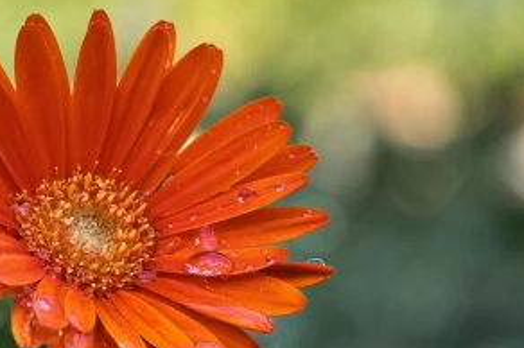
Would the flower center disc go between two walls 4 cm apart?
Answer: yes
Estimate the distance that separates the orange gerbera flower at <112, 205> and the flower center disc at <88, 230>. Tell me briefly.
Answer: Roughly 1.2 cm in a straight line.
